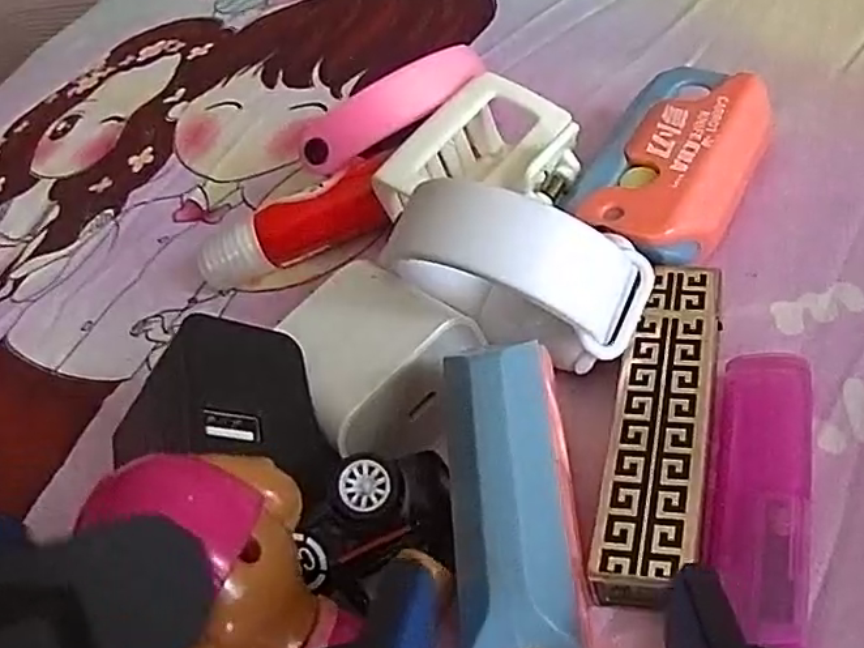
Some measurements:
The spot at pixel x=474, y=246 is 4 centimeters above the table.
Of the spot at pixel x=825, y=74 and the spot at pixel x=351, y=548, the spot at pixel x=351, y=548 is higher.
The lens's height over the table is 14 centimeters.
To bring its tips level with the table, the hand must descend 2 centimeters.
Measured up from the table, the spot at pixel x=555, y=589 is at 3 centimeters.
